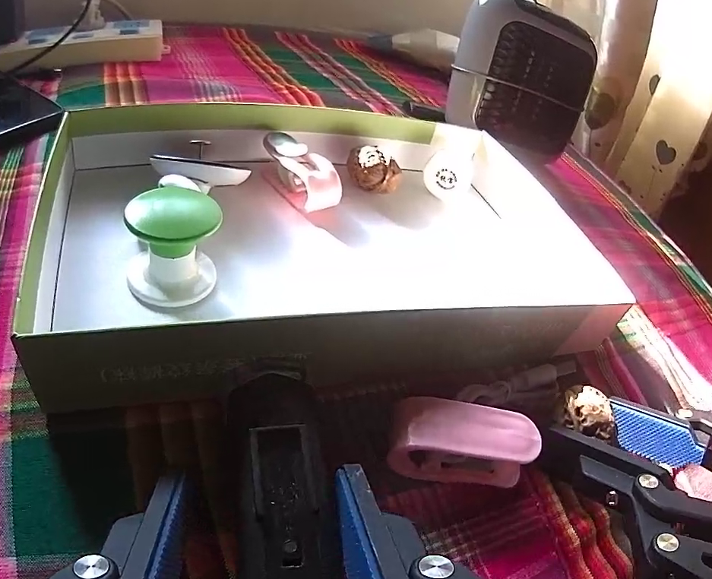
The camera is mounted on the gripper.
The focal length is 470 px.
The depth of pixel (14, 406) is 11.1 cm.
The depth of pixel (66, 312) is 13.9 cm.
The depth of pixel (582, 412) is 15.3 cm.
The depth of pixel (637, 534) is 10.2 cm.
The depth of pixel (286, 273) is 18.6 cm.
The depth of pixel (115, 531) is 7.6 cm.
